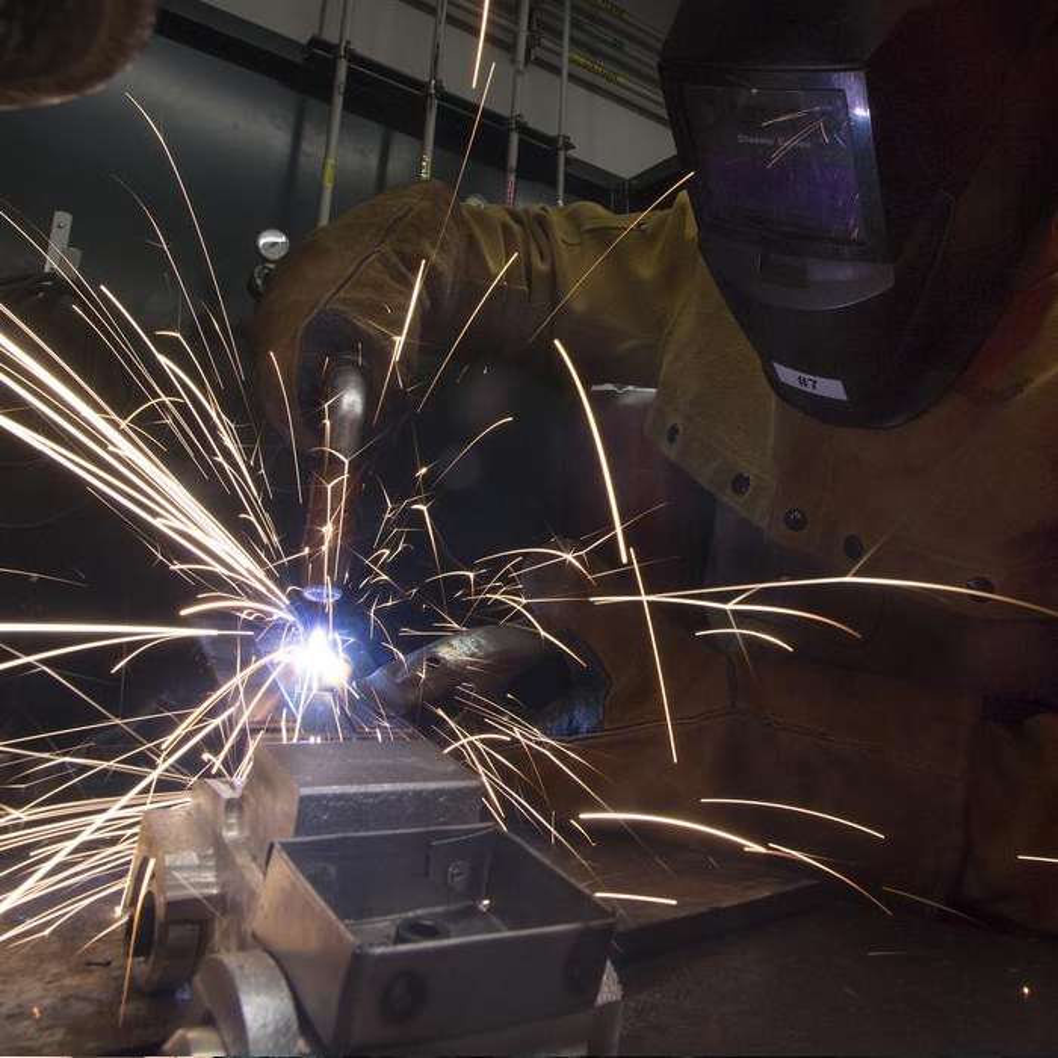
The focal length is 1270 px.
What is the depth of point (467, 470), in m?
1.220
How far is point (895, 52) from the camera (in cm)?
71.2
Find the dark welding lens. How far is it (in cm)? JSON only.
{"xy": [777, 159], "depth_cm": 77.5}
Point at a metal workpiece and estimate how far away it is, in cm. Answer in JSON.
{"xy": [363, 916], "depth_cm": 59.6}
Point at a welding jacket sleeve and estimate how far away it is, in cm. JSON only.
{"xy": [455, 281], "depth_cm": 102.7}
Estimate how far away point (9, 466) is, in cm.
98.6
